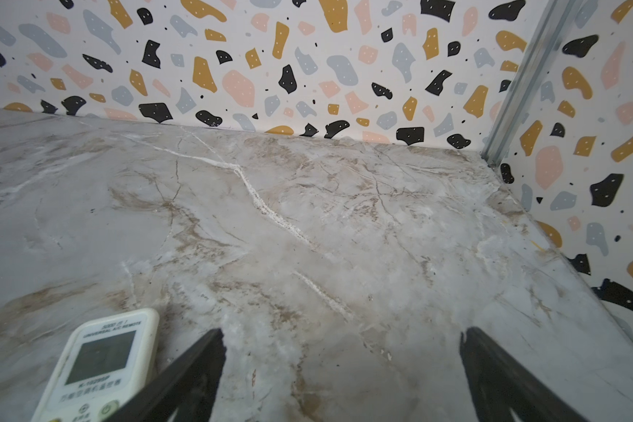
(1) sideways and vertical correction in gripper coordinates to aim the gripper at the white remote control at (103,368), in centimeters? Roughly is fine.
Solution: left: 15 cm, down: 7 cm
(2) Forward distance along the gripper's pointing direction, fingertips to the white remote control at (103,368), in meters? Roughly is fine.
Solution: 0.04 m
